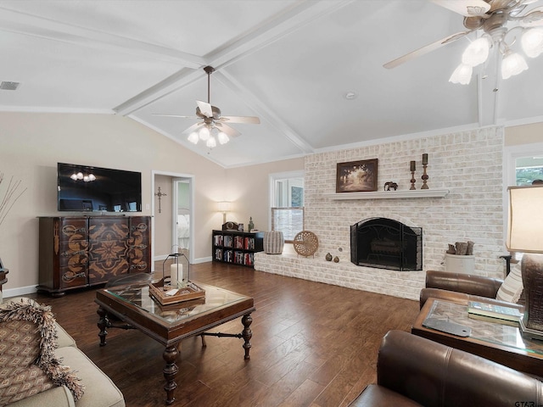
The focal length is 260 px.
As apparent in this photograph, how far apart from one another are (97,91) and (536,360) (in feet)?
17.0

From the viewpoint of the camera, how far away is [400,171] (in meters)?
4.38

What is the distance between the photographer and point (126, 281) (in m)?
3.02

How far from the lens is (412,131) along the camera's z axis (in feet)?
13.8

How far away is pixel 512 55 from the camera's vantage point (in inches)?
71.3

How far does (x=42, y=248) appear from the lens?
3996 mm

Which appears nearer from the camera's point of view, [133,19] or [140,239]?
[133,19]

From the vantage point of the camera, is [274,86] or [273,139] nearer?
[274,86]

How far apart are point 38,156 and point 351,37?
4.72 metres

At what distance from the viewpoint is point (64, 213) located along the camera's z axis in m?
4.34

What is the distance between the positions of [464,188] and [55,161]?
629 centimetres

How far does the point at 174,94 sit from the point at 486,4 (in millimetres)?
3879

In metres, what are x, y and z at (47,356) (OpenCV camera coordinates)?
(-0.82, 0.56, 0.96)

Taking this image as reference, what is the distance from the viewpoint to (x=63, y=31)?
244 cm

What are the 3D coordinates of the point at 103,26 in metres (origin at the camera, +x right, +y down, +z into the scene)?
(-1.61, -1.70, 2.53)

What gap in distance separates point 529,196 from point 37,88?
5.04 m

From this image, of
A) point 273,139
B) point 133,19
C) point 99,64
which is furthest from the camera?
point 273,139

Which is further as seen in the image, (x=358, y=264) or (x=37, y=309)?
(x=358, y=264)

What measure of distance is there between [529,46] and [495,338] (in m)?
1.74

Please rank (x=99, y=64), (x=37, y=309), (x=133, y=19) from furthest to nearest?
(x=99, y=64)
(x=133, y=19)
(x=37, y=309)

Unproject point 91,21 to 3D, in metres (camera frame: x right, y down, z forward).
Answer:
(-1.67, -1.68, 2.44)

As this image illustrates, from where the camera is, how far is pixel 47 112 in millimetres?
4129

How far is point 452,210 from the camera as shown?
154 inches
